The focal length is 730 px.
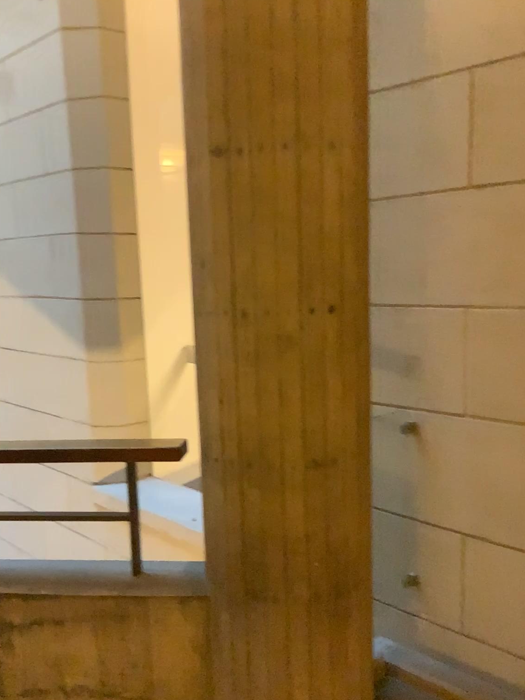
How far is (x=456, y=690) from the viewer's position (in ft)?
7.95

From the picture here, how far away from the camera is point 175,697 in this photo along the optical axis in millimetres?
2317

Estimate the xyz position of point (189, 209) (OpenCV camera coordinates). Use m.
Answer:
(-0.21, -0.40, 2.10)

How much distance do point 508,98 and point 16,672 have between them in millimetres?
2430

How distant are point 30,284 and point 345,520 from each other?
11.5 ft

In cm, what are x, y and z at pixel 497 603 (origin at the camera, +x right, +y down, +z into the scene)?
(83, 89, 256)

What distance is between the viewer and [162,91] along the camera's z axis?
4601 millimetres

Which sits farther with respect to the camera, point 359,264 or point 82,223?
point 82,223

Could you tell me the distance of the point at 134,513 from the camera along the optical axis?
270 cm

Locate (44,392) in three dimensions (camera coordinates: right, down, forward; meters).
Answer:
(-1.47, 0.29, 4.92)

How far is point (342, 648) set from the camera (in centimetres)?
215

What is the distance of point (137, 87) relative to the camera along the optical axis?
15.2ft

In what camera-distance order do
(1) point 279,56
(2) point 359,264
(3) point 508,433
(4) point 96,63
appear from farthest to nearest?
(4) point 96,63, (3) point 508,433, (2) point 359,264, (1) point 279,56

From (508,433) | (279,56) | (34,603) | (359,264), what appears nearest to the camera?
(279,56)

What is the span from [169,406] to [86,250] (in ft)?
3.67

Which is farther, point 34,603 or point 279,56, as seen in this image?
point 34,603

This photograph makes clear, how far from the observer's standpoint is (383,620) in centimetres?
291

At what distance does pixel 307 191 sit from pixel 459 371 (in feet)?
3.26

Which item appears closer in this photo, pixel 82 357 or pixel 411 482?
pixel 411 482

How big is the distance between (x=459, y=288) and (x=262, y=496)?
3.46ft

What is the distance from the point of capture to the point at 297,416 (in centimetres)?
200

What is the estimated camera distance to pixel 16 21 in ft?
15.6

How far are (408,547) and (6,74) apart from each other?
13.2 feet
